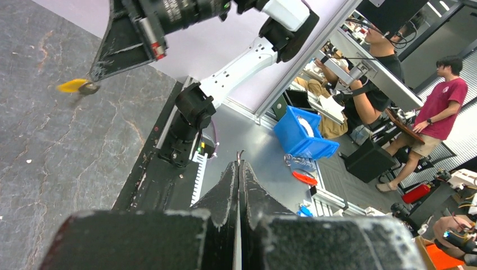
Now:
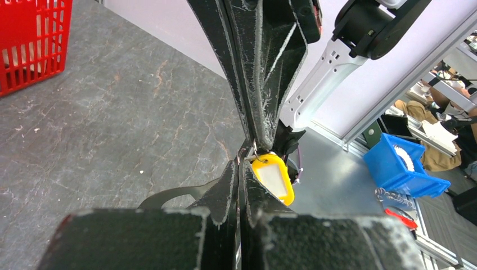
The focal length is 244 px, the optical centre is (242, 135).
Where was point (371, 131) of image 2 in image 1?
[279, 105]
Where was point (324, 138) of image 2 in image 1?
[238, 113]
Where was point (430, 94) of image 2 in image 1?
[322, 72]
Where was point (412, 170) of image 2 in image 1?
[311, 136]
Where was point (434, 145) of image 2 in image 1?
[329, 116]
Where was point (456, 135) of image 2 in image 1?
[343, 107]
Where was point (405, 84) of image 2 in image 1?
[302, 60]
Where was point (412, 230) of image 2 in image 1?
[314, 186]
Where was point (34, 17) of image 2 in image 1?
out of view
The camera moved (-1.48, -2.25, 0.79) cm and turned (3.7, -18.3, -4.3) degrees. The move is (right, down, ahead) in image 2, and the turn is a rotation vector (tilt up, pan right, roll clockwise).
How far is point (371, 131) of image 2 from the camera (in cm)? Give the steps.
Same point in image 1: (279, 105)
Lens distortion: small
With the camera's turn undone = (279, 105) rotated by (-3.7, 18.3, 4.3) degrees = (367, 125)
Disparity in y = 125 − 131 = -6 px, too small to triangulate
Depth by eye ≈ 91.6 cm
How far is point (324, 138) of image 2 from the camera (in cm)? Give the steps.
Same point in image 1: (238, 113)
Lens distortion: small
With the camera's turn undone = (238, 113) rotated by (-3.7, 18.3, 4.3) degrees = (319, 131)
Disparity in y = 131 − 138 = -7 px, too small to triangulate
Depth by eye ≈ 84.2 cm
